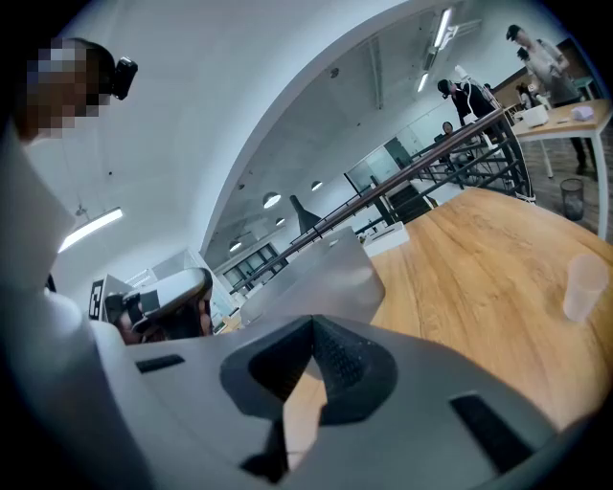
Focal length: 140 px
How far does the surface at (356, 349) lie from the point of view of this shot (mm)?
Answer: 59 millimeters.
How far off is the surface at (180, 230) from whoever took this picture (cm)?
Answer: 254.2 centimeters.
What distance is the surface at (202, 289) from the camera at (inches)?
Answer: 4.5 inches.
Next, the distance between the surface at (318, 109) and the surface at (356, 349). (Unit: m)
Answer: 4.416 meters.
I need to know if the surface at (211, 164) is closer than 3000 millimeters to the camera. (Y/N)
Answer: Y.
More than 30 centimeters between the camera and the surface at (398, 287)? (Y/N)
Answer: Y.
